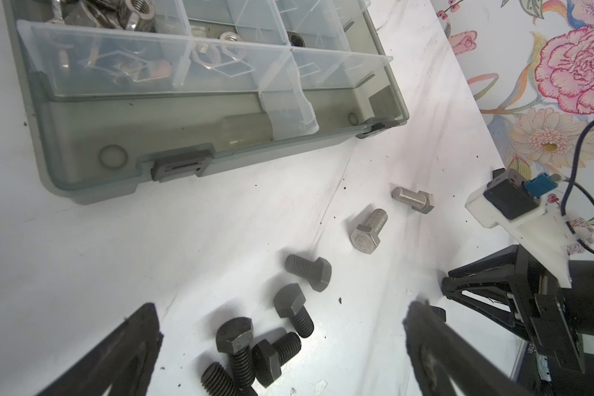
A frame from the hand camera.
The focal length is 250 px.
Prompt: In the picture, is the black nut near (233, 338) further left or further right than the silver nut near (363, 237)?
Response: Left

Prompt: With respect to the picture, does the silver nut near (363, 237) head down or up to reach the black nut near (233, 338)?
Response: Down

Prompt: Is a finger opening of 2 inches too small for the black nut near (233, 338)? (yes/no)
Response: No

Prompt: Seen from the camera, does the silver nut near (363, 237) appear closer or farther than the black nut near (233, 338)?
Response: Farther

